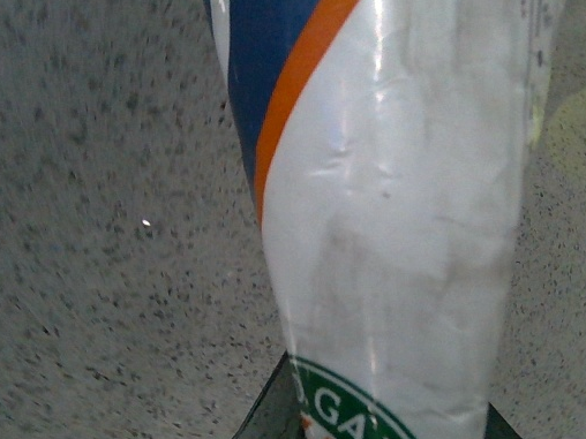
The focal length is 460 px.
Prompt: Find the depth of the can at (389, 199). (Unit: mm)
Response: 60 mm or so.

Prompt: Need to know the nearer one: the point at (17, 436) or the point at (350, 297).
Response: The point at (350, 297), it seems.

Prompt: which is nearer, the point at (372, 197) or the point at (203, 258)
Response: The point at (372, 197) is closest.

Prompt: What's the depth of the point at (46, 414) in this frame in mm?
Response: The point at (46, 414) sits about 144 mm away.

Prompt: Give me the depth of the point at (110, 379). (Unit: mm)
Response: It's 152 mm away.

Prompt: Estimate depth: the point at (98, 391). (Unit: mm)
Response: About 150 mm from the camera.

